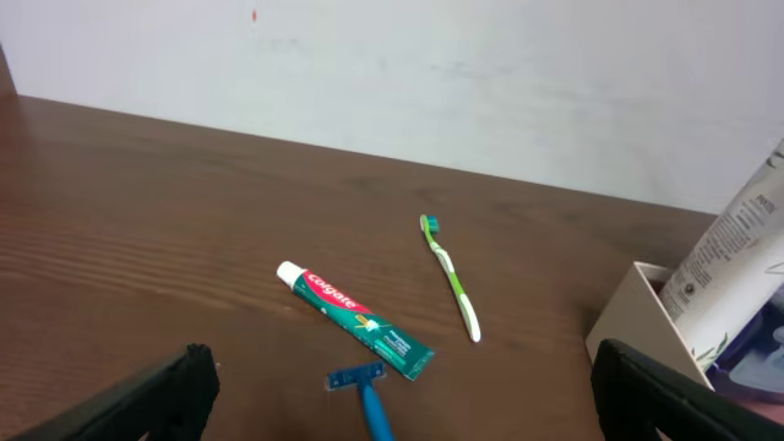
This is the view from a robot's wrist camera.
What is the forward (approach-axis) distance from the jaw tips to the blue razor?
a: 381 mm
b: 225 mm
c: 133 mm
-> c: 133 mm
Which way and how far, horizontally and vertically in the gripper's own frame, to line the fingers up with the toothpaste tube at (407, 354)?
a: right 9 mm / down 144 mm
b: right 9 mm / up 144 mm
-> a: right 9 mm / down 144 mm
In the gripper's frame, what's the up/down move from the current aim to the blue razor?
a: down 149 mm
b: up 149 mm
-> a: down 149 mm
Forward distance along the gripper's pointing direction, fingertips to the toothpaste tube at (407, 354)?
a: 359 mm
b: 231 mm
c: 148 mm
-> c: 148 mm
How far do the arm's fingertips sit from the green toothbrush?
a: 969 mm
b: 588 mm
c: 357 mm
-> c: 357 mm
